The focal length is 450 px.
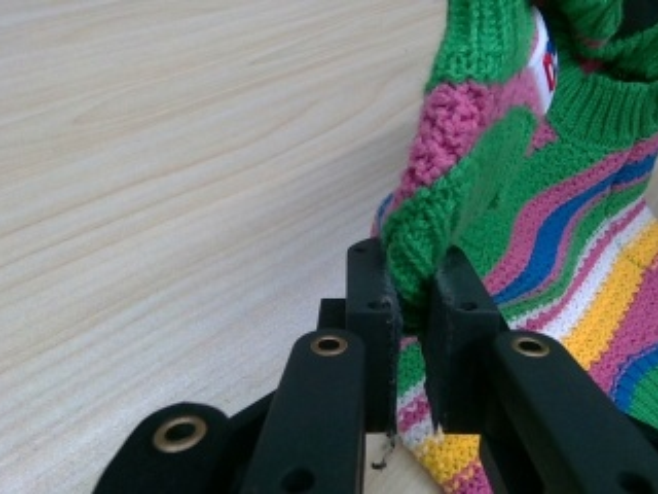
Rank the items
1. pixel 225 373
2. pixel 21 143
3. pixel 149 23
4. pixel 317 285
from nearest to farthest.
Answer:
pixel 225 373
pixel 317 285
pixel 21 143
pixel 149 23

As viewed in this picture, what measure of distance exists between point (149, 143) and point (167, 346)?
10.5cm

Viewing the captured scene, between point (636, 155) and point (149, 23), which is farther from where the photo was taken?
point (149, 23)

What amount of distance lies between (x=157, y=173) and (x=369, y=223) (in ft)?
0.32

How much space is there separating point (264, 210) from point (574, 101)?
130mm

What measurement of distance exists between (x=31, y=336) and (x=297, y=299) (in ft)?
0.29

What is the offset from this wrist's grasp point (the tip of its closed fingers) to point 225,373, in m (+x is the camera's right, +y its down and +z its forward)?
(-0.053, 0.035, 0.041)

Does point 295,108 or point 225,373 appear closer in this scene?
point 225,373

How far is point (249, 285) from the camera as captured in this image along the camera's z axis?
0.17m

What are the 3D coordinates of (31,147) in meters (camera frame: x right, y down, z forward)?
(-0.130, -0.044, 0.205)

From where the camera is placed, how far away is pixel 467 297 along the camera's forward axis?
8.1cm

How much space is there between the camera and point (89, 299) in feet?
0.54

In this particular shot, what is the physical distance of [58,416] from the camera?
14.1 centimetres

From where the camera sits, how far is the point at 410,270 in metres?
0.09

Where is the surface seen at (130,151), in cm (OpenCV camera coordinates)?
(-9.0, -4.4, 21.0)

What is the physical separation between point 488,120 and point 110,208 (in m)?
0.16

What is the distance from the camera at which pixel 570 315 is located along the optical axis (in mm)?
171

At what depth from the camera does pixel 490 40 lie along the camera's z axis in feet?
0.28

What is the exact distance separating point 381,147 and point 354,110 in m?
0.03

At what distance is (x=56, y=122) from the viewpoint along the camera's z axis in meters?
0.22

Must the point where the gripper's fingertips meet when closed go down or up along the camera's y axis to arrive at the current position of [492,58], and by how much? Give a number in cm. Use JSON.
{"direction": "up", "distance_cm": 4.5}

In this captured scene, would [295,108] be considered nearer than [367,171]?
No

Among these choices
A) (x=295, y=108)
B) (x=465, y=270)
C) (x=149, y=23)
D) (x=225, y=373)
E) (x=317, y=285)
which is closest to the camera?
(x=465, y=270)

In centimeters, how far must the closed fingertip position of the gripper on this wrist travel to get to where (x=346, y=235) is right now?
8.4

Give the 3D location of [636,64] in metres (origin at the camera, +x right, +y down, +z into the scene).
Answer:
(0.102, -0.060, 0.140)

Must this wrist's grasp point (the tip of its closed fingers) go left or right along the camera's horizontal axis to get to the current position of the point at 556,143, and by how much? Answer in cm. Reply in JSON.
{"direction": "right", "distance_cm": 6.6}

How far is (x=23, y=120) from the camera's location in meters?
0.21
